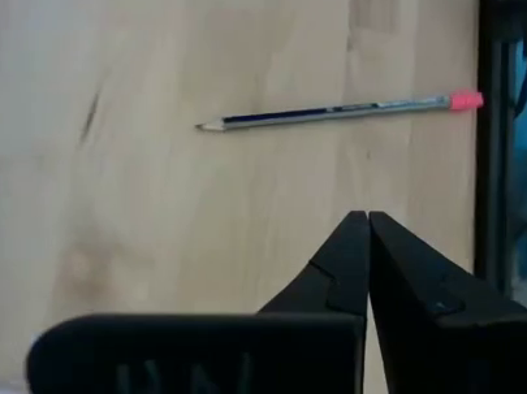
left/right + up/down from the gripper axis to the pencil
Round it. 8 cm right, 0 cm up
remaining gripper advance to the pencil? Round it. around 18 cm
